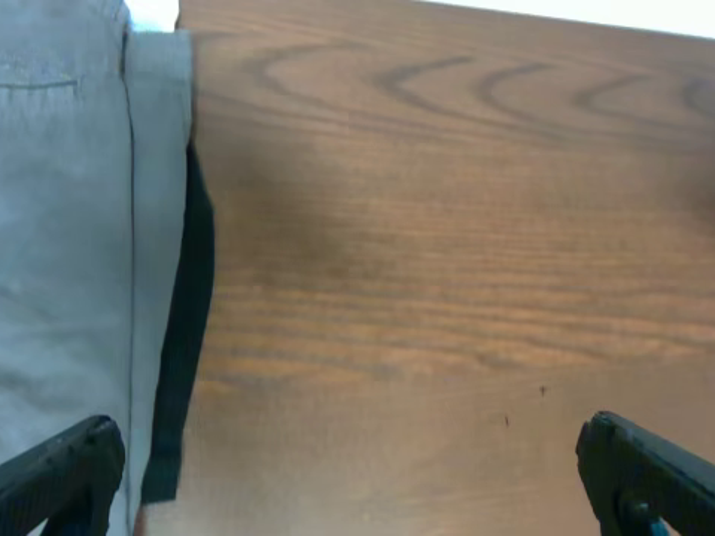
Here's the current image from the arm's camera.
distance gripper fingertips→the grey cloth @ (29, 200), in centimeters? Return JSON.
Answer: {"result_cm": 26.5}
